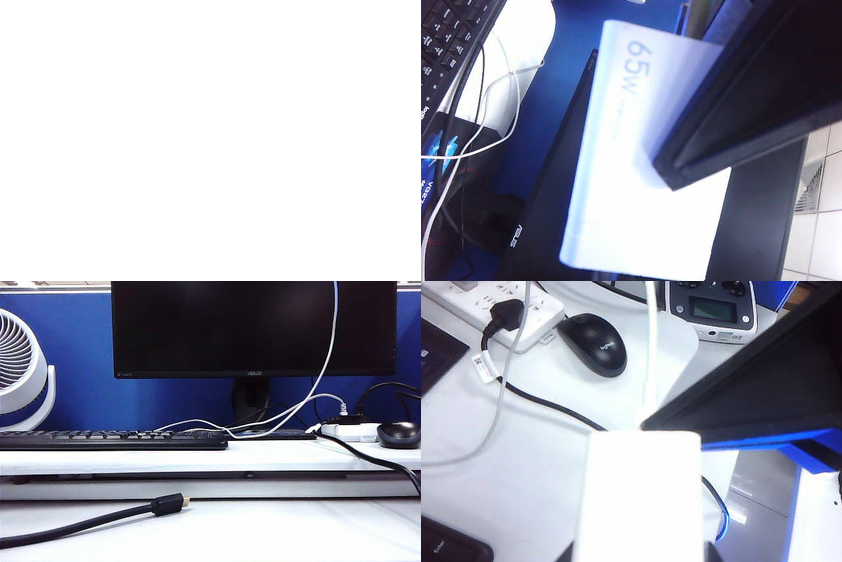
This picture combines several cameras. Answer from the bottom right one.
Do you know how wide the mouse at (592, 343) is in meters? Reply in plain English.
About 0.061 m.
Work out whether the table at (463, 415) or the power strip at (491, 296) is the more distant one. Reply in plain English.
That's the power strip.
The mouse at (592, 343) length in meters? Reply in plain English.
I'd say 0.101 m.
